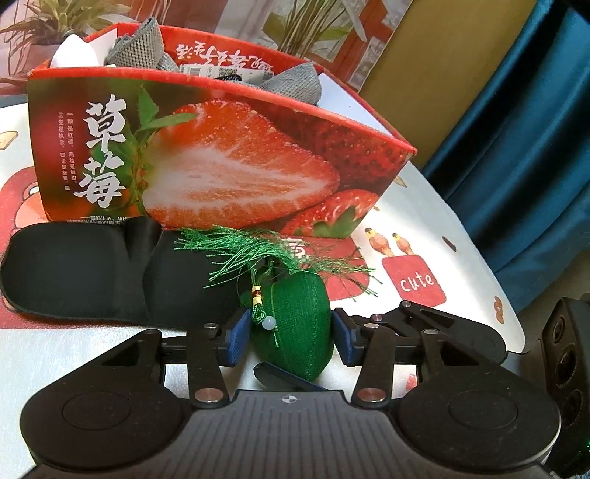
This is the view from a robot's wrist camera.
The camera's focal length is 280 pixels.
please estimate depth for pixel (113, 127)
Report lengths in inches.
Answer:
Around 4.9 in.
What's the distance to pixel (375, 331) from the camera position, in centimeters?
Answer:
Depth: 9.8 cm.
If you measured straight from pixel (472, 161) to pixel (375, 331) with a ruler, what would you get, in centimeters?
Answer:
Looks like 70.7 cm.
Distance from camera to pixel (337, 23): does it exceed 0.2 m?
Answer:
Yes
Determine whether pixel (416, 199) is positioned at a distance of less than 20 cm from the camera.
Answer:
No
